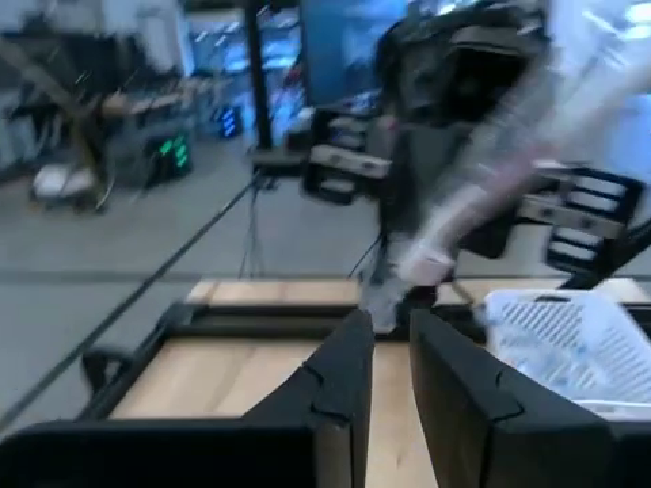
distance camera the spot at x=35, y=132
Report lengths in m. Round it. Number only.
4.4
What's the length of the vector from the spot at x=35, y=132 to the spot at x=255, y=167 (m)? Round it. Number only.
4.3
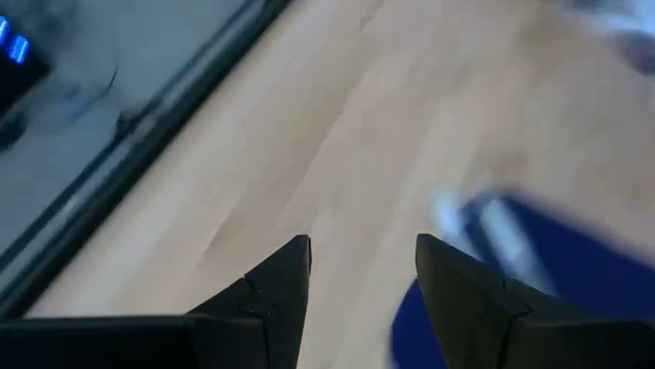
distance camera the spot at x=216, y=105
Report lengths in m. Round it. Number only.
0.4
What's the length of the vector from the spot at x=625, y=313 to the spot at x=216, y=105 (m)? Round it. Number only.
0.4
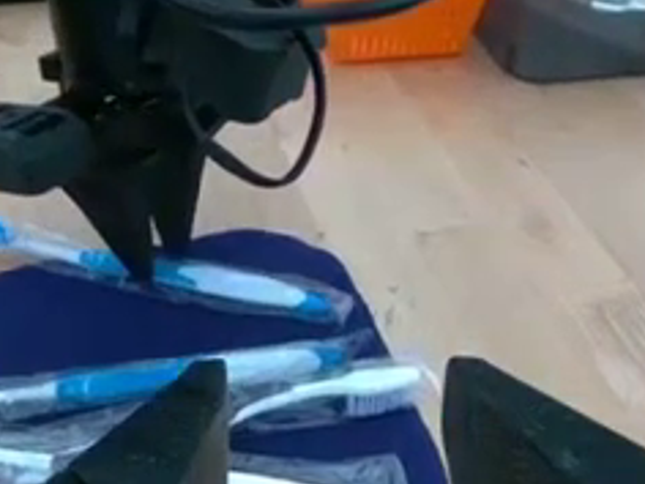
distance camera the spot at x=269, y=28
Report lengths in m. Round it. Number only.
0.3
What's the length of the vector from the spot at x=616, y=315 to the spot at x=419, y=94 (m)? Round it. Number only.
0.2
